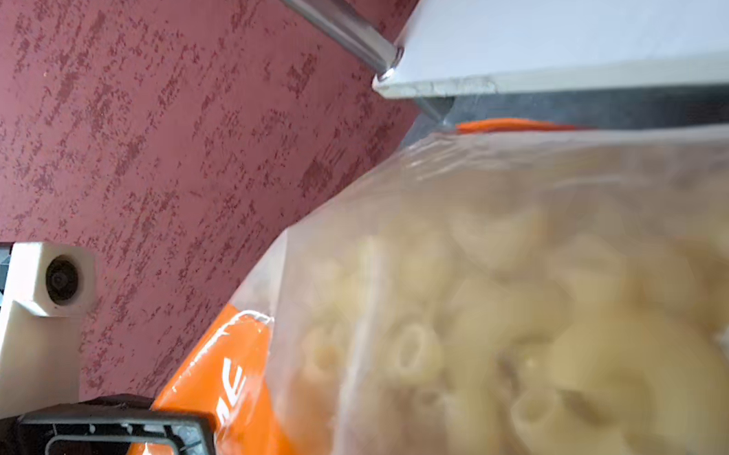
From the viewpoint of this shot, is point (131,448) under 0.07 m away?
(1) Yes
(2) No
(2) No
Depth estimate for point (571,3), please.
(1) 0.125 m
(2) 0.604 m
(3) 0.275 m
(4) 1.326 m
(3) 0.275 m
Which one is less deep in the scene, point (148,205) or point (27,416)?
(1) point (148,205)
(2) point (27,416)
(2) point (27,416)
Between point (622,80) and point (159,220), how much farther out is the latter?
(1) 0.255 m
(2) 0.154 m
(1) 0.255 m
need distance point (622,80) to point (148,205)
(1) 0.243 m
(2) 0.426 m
(2) 0.426 m
